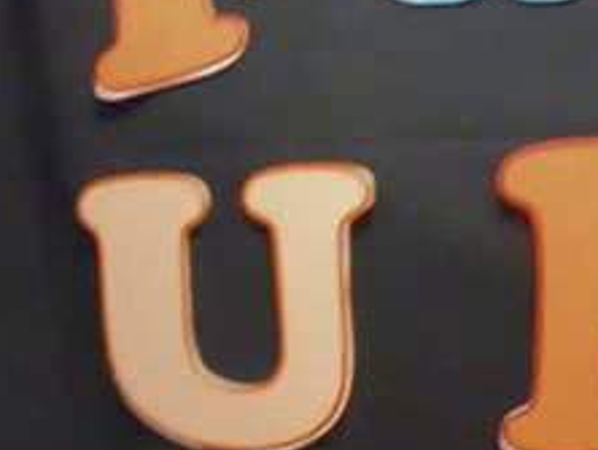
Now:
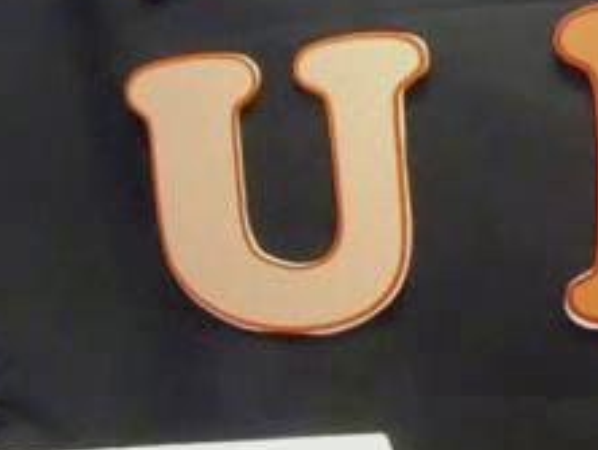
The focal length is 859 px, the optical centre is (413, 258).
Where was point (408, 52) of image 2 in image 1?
[354, 185]
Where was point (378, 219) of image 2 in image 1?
[319, 348]
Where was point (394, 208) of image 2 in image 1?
[335, 339]
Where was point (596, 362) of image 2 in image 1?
out of view
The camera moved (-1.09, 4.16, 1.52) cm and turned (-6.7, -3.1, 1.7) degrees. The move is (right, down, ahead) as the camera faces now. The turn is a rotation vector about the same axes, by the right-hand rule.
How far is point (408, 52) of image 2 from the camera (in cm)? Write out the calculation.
In image 1: (354, 185)
Lens distortion: too large to triangulate
Estimated depth ≈ 76.3 cm
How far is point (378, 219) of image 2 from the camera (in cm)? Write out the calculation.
In image 1: (319, 348)
Lens distortion: too large to triangulate
Estimated depth ≈ 79.5 cm
